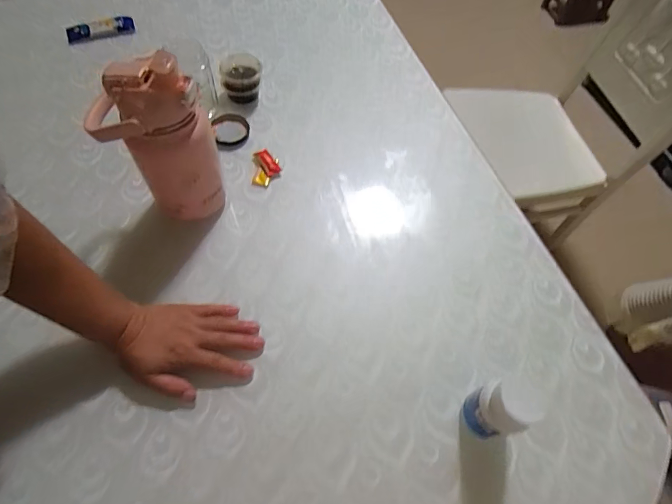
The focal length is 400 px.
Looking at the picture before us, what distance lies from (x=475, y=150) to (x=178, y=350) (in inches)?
22.68

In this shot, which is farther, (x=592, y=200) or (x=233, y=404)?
(x=592, y=200)

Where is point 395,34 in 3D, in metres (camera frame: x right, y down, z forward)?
(0.126, -0.463, 0.849)

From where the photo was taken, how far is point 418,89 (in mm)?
757

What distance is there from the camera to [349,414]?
46.2 centimetres

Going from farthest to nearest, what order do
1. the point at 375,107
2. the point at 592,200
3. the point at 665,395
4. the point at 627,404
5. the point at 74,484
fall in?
the point at 592,200
the point at 665,395
the point at 375,107
the point at 627,404
the point at 74,484

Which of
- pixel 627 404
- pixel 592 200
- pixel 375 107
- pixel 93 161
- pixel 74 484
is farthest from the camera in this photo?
pixel 592 200

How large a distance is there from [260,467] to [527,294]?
39.6 cm

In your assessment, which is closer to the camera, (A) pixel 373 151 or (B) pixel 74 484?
(B) pixel 74 484

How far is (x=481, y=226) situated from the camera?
594mm

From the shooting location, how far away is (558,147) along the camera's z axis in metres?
1.155

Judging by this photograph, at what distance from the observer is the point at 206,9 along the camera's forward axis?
85.4 cm

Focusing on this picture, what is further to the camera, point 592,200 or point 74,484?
point 592,200

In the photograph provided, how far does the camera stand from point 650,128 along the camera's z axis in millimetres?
1053

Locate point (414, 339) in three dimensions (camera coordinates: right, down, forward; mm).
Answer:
(100, 111, 506)

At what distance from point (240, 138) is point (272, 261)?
0.799 feet

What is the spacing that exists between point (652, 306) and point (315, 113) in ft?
3.276

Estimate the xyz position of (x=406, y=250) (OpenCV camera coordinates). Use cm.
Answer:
(10.1, -0.2, 56.9)

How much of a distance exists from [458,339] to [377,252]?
15.9 centimetres

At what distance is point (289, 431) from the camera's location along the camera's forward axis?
1.465 feet

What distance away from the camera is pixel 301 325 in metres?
0.514

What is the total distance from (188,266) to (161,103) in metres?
0.213

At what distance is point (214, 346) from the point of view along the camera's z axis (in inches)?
18.38
